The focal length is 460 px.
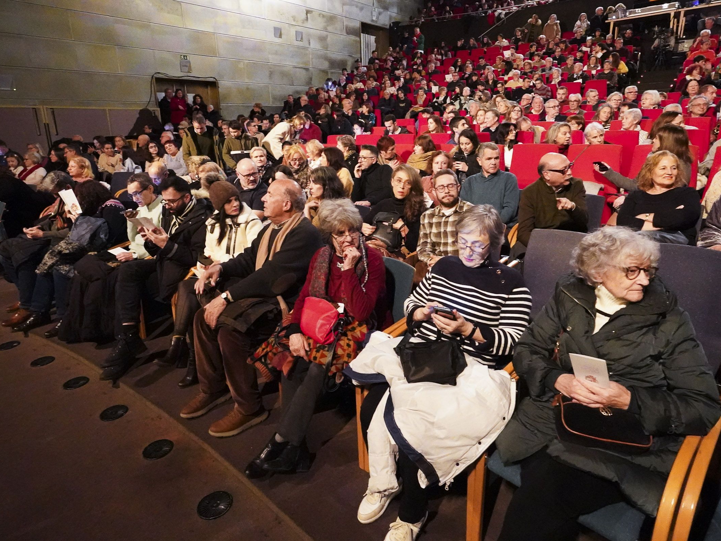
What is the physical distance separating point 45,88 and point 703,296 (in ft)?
36.0

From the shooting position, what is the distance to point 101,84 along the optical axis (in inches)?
391

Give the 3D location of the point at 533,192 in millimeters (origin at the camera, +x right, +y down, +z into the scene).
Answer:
(1131, -505, 2927)

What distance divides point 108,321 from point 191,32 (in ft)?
33.5

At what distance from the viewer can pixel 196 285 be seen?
270 centimetres

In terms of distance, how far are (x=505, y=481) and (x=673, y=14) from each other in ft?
41.7

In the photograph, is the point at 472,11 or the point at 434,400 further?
the point at 472,11

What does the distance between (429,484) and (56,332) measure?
3.30m

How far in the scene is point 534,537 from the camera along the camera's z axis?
1254 mm

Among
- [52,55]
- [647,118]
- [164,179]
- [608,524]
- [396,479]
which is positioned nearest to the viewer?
[608,524]

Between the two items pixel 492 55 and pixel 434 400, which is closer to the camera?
pixel 434 400

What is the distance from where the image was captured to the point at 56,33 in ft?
30.3

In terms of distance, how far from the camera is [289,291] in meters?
2.50

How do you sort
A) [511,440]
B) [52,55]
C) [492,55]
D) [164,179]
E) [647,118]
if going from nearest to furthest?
[511,440], [164,179], [647,118], [52,55], [492,55]

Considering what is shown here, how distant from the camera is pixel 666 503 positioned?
107cm

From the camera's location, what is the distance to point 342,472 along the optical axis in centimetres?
202

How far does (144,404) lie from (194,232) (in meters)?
1.11

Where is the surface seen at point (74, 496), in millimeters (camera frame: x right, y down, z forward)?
(-1199, 954, 2044)

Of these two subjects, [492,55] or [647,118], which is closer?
[647,118]

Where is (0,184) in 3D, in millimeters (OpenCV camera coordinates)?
(-3418, -820, 4683)

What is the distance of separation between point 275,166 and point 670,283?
12.8 ft

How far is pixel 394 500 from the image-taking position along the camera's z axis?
1833mm

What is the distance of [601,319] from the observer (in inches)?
57.1
